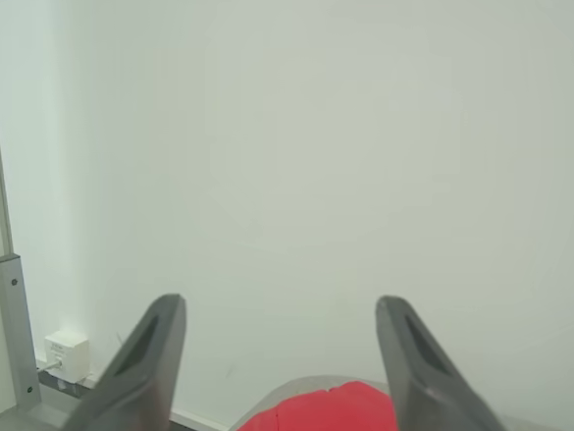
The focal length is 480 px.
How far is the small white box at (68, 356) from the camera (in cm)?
100.8
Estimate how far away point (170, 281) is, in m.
0.86
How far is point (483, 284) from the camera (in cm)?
60.9
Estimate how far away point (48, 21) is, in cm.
84.8
